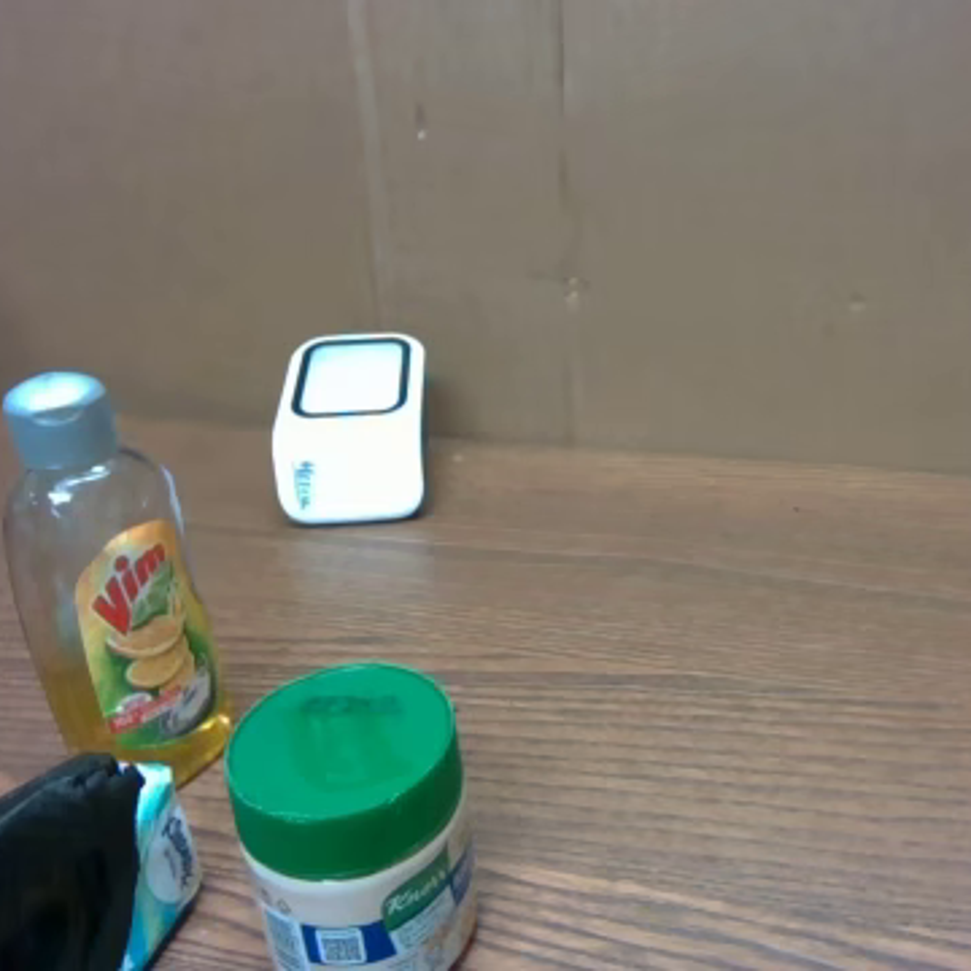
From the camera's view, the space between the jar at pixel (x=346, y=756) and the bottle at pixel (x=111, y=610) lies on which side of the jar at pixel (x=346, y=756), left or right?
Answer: left
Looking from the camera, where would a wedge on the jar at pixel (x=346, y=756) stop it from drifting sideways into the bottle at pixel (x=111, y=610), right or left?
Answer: left
